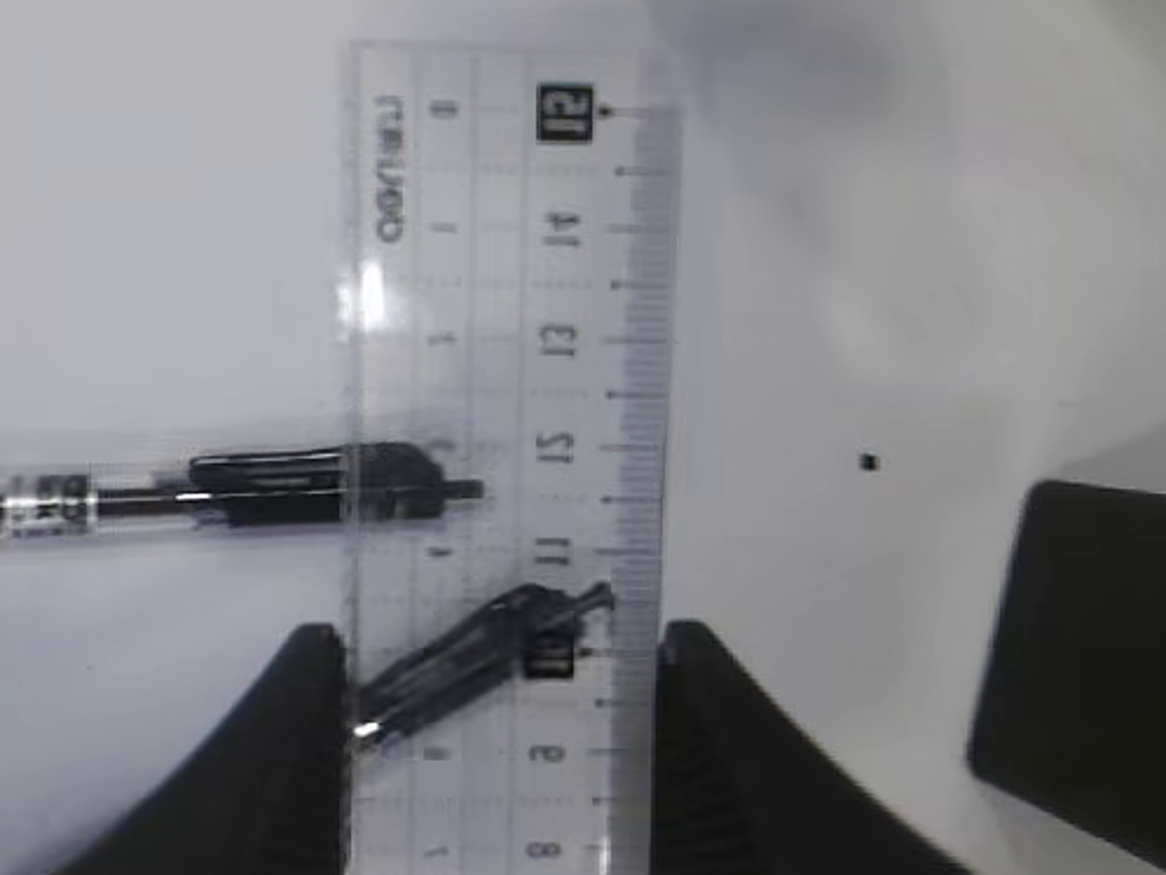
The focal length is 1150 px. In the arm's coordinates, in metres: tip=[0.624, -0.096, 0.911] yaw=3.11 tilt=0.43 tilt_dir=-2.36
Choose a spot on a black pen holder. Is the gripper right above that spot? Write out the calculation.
Black pen holder: pixel (1118, 674)
Where the gripper would land: (491, 658)
Error right in the picture ~ 0.162 m
Error up in the picture ~ -0.042 m
Picture right, in the arm's axes = (cos(yaw), sin(yaw)) = (cos(3.11), sin(3.11)) = (-1.000, 0.032)
Picture up, in the arm's axes = (-sin(yaw), cos(yaw)) = (-0.032, -1.000)
Move = error right * picture right + error up * picture up = 0.162 * (-1.000, 0.032) + (-0.042) * (-0.032, -1.000) = (-0.161, 0.047) m
New position = tip + move = (0.624, -0.096) + (-0.161, 0.047) = (0.463, -0.049) m
Length of the move = sqrt((-0.161)**2 + 0.047**2) = 0.168 m
Lined up (within 0.02 m)? 0.168 >= 0.02, so no
